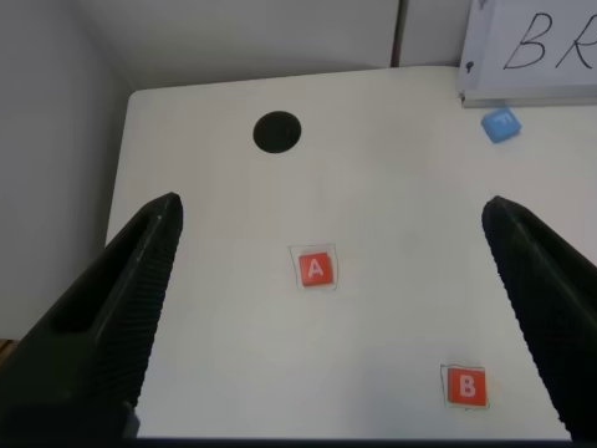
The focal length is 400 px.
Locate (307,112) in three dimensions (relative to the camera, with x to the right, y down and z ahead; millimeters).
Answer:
(11, -136, 490)

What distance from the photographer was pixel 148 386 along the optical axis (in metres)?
0.40

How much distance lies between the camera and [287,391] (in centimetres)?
38.8

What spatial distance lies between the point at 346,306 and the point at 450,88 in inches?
11.32

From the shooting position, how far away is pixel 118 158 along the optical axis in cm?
55.7

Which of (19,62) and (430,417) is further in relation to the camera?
(19,62)

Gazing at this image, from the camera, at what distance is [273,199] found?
457mm

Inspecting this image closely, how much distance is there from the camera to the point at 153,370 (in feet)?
1.34

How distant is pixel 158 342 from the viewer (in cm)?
41.9

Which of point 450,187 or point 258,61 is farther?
point 258,61

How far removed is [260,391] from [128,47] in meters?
0.43

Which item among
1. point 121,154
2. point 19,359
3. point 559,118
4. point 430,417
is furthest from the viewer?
point 121,154

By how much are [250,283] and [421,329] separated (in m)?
0.18

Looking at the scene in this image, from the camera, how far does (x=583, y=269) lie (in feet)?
0.29

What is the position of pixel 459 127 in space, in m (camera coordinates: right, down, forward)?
(0.185, -0.111, 0.459)

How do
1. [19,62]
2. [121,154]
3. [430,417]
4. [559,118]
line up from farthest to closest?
[121,154], [559,118], [19,62], [430,417]

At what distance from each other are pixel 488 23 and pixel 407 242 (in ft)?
0.79

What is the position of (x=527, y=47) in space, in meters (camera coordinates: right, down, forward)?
(0.244, -0.187, 0.422)

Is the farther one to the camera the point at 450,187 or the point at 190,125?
the point at 190,125

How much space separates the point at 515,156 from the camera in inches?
17.32

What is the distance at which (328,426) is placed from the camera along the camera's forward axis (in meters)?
0.37

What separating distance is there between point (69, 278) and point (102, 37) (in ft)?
0.94

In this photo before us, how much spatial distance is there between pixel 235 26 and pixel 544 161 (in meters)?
0.37
